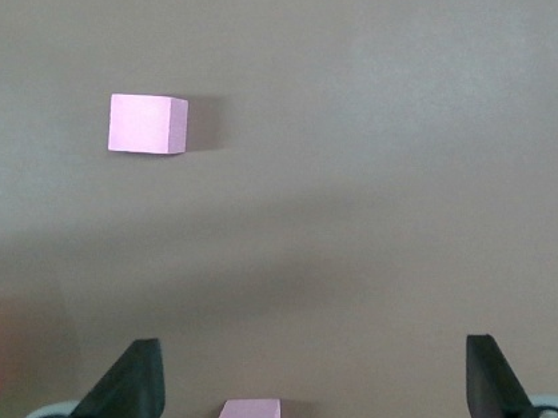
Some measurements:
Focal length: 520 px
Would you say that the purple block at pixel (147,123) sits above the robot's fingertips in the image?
Yes.
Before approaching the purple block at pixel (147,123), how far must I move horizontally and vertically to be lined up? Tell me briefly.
Roughly 19.4 cm left and 5.0 cm up.
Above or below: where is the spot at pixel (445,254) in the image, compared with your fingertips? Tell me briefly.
In the image, the spot at pixel (445,254) is above the fingertips.
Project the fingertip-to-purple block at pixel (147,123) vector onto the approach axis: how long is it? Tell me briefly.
Estimated 37.7 cm.
